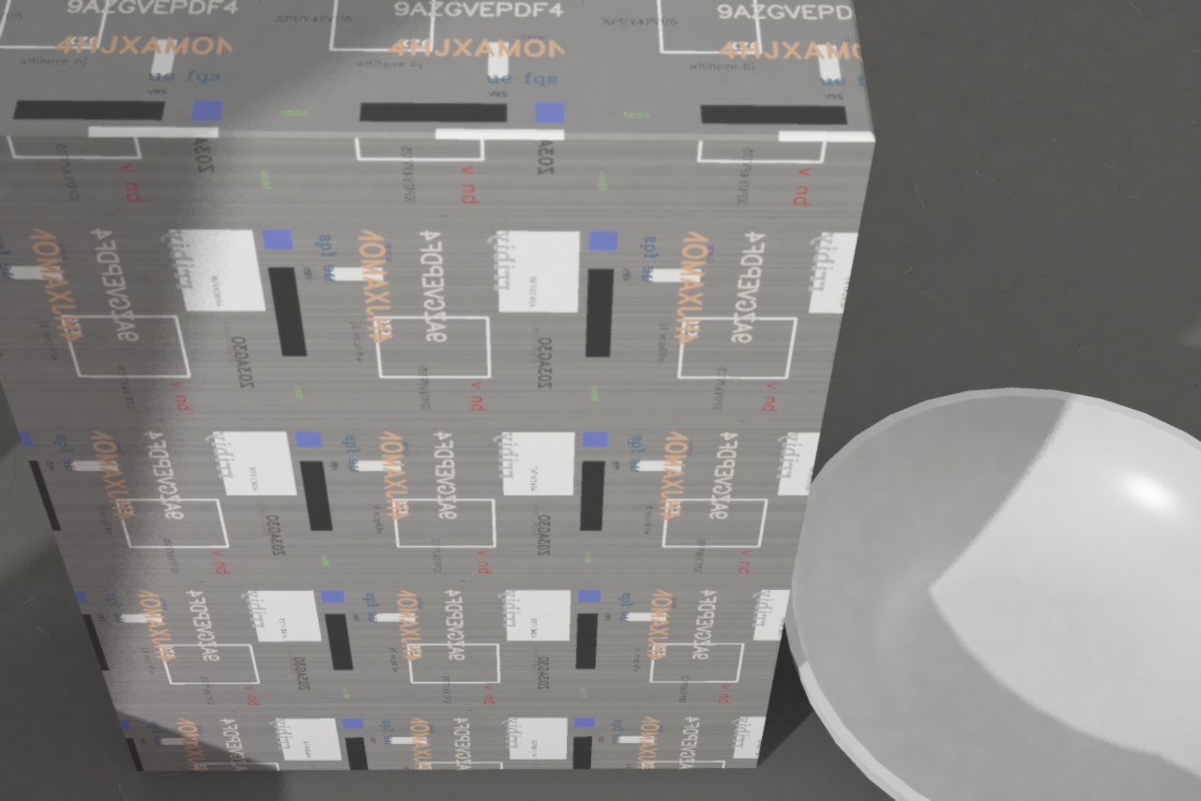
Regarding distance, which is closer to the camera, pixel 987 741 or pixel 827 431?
pixel 987 741

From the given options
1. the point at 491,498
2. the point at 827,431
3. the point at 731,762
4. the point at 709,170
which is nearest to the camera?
the point at 709,170

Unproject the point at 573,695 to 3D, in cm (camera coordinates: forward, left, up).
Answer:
(46.2, 0.7, -7.3)

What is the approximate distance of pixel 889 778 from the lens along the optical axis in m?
0.45

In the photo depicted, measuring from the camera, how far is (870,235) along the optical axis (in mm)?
619

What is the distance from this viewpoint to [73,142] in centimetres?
31.6

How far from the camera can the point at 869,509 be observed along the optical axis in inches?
20.68

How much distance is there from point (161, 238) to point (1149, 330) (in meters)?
0.36

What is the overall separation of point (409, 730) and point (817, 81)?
0.22 m

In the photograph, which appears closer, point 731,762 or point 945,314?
point 731,762

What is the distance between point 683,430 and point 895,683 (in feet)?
0.52

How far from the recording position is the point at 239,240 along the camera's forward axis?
33.5cm

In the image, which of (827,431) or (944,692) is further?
(827,431)

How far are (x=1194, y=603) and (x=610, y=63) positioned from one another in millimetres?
276

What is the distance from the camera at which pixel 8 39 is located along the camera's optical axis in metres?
0.33

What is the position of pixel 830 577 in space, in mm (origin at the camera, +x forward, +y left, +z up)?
(513, -63, -49)

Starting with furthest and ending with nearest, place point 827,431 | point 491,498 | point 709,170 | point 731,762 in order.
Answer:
1. point 827,431
2. point 731,762
3. point 491,498
4. point 709,170

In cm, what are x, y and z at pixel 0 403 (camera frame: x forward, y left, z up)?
(56.5, 18.1, -0.1)

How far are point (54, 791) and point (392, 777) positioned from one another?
87mm

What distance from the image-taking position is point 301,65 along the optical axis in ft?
1.07

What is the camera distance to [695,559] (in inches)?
16.41

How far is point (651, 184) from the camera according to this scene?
32.6 centimetres
